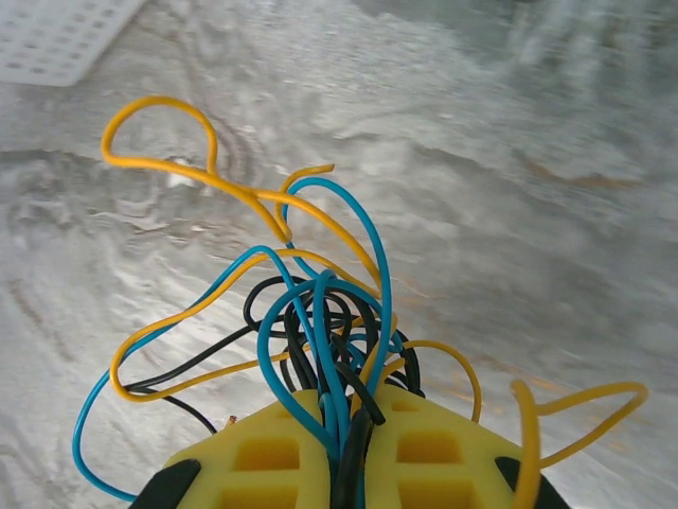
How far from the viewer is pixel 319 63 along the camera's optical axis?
0.201 meters

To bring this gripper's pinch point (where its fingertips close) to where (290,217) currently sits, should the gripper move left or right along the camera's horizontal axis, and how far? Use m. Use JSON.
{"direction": "left", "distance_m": 0.025}

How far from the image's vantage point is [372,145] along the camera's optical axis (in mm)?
183

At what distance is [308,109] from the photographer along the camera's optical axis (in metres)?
0.202

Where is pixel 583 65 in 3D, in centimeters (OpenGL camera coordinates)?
(8.5, 6.7, -14.4)

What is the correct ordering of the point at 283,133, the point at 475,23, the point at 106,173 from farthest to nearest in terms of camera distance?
the point at 106,173
the point at 283,133
the point at 475,23

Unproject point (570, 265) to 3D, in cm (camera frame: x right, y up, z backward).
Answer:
(8.0, -0.4, -14.2)

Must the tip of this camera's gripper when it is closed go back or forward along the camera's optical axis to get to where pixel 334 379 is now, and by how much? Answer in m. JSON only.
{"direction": "back", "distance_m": 0.017}

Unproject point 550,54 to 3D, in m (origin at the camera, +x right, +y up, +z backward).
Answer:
(0.076, 0.073, -0.149)

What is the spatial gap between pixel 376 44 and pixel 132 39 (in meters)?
0.191

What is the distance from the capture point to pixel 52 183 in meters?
0.324

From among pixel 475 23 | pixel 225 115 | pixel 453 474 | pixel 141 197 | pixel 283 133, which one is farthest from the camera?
pixel 141 197

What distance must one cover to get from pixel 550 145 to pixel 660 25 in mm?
47

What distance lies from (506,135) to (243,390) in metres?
0.172

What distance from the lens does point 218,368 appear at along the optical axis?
223mm

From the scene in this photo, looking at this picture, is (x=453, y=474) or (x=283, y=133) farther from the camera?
(x=283, y=133)

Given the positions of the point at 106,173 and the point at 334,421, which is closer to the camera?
the point at 334,421

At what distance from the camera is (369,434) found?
7.1 centimetres

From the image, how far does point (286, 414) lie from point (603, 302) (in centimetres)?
11.4

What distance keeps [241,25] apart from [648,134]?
0.203 m

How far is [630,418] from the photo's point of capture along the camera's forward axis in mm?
131

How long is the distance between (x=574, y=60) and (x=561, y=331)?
95 mm

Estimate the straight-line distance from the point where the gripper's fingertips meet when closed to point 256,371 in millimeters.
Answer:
126

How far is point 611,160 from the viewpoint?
138 mm

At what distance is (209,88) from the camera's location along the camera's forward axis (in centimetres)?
23.9

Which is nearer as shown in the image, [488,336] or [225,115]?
[488,336]

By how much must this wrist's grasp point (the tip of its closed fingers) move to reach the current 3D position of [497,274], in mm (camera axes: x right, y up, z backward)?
(58, 28, -61)
